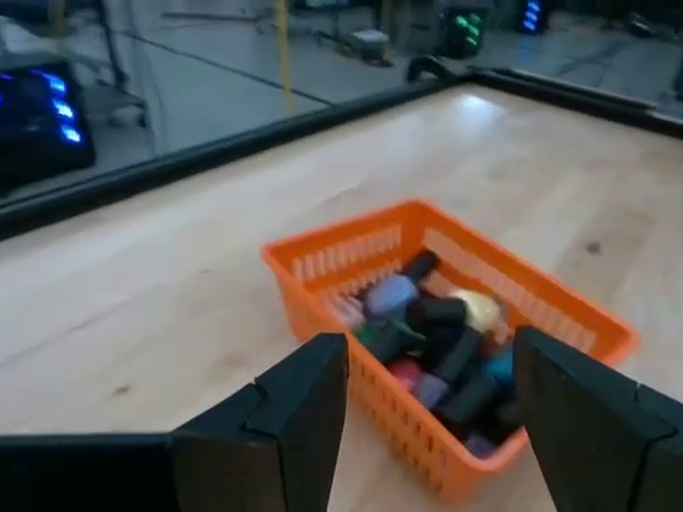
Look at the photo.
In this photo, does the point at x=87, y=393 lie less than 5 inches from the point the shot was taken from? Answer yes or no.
No

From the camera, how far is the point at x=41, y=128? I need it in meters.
2.176 meters

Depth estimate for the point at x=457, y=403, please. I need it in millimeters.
194 millimeters

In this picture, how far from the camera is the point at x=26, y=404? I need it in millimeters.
228 millimeters

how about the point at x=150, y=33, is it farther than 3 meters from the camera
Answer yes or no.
Yes

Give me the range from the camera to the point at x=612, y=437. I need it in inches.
2.5 inches

